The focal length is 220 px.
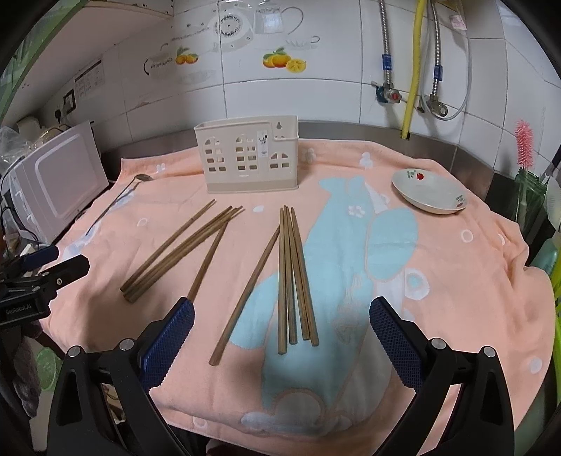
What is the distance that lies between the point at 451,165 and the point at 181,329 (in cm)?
69.6

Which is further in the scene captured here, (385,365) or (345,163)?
(345,163)

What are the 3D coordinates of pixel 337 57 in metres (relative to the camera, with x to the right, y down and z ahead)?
(0.131, -0.414, 0.352)

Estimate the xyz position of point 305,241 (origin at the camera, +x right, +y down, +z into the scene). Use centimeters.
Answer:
(3.6, 0.4, 31.1)

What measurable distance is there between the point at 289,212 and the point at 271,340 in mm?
228

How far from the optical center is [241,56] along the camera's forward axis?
1.203 feet

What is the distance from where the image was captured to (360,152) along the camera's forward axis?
1.551ft

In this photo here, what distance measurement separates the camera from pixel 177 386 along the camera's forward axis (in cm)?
15.6

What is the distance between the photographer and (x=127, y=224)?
1.184 feet

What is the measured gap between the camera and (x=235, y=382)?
0.164 m

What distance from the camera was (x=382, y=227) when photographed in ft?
1.077

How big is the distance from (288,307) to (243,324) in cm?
5.1

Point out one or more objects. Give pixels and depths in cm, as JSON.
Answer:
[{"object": "small white dish", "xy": [428, 191], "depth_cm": 40.4}]

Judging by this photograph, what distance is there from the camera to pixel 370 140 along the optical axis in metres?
0.458

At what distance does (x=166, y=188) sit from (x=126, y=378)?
0.505 metres

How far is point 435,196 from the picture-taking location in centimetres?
38.8

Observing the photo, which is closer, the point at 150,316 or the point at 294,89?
the point at 150,316
